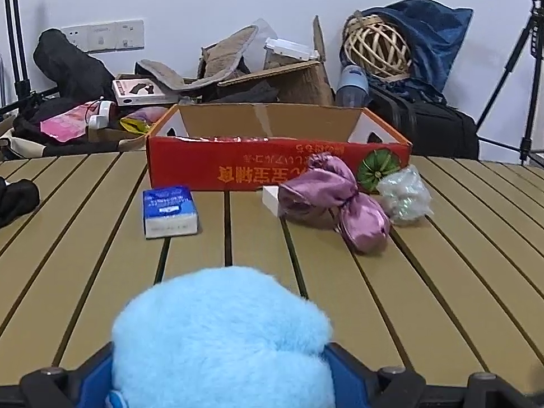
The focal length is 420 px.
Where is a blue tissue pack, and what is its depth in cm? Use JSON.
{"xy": [168, 212], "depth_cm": 41.8}
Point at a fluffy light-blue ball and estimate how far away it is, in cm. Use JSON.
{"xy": [222, 360], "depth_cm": 12.2}
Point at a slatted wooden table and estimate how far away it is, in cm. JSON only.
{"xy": [59, 277], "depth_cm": 36.2}
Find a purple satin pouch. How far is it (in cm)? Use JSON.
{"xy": [332, 204], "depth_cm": 40.6}
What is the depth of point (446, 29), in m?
0.919
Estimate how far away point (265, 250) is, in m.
0.400
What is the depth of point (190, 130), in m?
0.718
